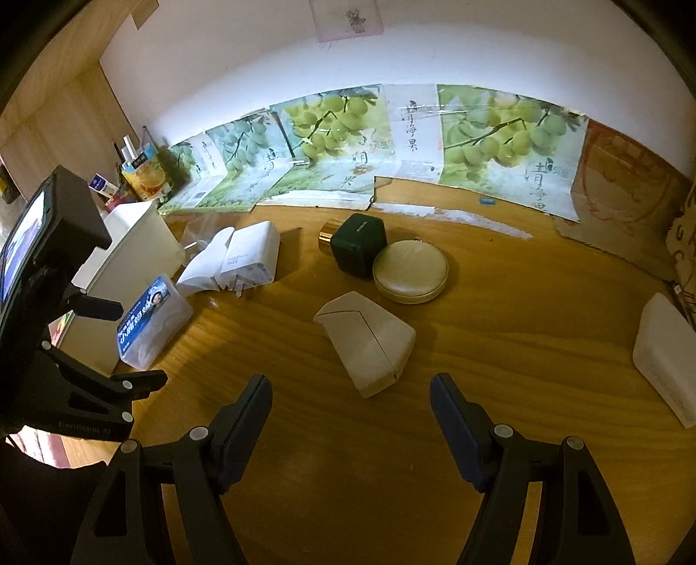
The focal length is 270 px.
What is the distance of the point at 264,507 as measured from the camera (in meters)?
0.124

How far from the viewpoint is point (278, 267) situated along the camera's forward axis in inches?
9.11

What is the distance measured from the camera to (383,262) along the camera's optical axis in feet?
0.608

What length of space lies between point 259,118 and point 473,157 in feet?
0.918

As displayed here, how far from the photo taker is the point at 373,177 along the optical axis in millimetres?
278

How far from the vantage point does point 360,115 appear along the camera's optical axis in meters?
0.248

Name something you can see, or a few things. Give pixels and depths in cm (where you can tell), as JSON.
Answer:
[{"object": "beige wedge-shaped case", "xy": [370, 343], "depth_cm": 14.6}, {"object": "round cream case", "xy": [411, 272], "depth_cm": 17.6}, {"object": "dark green cube", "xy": [359, 244], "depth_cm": 17.4}, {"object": "white flat box", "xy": [666, 357]}]

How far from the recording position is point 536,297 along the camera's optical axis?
0.161 meters

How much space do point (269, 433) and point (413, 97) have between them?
32.0 cm

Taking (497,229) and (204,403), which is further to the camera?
(497,229)

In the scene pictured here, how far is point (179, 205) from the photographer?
39.7 cm

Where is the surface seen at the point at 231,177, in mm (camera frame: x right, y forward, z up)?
(-206, 385, 220)

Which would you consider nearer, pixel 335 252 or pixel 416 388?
pixel 416 388

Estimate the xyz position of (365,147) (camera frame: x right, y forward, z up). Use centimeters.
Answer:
(1.6, 28.6, 19.4)

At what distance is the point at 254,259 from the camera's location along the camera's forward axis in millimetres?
203

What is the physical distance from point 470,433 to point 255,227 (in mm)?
231

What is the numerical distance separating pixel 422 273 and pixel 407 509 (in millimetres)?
146

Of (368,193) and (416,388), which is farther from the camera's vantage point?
(368,193)
